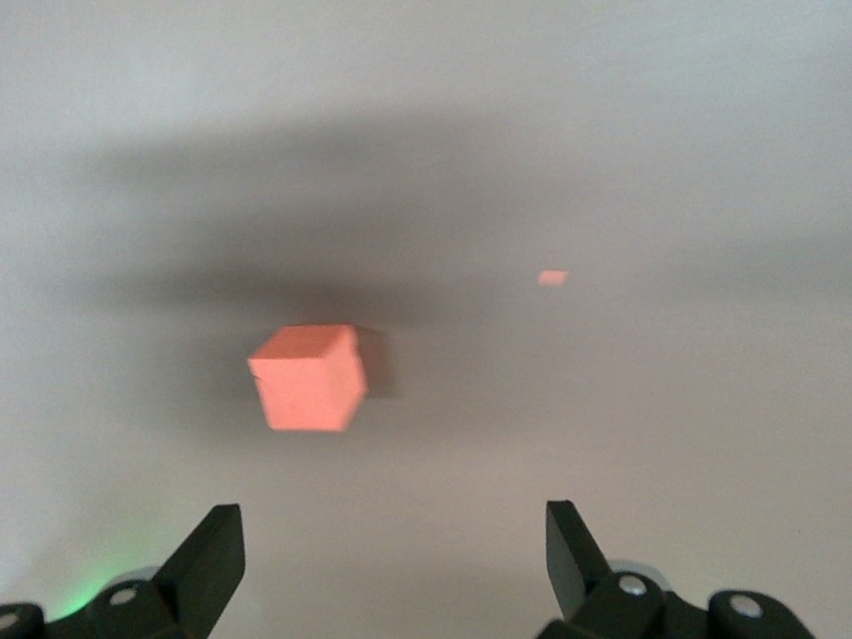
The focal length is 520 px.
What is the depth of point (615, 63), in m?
0.307
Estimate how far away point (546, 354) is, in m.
0.397
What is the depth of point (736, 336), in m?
0.362
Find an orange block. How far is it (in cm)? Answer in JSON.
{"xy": [309, 372], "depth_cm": 36.5}
